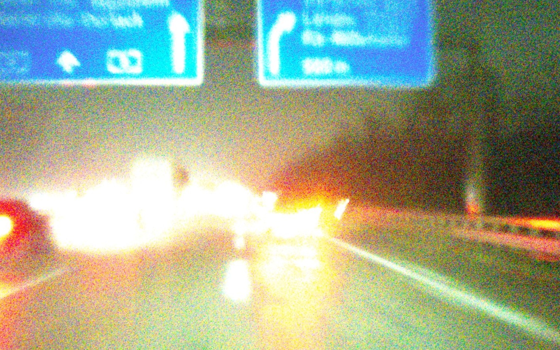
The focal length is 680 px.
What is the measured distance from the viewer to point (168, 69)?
23.5 meters

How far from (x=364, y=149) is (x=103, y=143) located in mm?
9103

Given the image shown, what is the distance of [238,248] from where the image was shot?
2379 centimetres

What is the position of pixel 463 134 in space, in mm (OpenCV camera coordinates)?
(6423, -1354, 23976)

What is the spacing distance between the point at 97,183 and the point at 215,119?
4568 millimetres

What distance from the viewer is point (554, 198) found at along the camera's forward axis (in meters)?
24.3

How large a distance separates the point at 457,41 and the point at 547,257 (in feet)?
28.5

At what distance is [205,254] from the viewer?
77.9 feet

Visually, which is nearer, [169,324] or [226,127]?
[169,324]

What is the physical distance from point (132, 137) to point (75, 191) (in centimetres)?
265

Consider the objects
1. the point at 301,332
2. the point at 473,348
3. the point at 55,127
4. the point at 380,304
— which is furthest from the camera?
the point at 55,127

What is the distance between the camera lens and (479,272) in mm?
15449

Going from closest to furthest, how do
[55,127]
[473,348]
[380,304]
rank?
[473,348] < [380,304] < [55,127]

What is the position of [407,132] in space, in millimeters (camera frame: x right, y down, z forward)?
(4473, -1434, 24068)

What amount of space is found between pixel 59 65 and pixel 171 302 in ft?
50.3

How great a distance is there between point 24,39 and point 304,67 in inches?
376

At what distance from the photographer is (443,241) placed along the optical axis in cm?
2382

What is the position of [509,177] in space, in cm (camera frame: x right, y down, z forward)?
(958, 9, 2852)

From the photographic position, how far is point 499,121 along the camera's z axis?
2891 cm

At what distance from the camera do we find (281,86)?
23703 millimetres

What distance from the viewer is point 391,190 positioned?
24069mm

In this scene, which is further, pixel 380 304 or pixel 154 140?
pixel 154 140

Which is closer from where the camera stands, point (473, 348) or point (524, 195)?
point (473, 348)
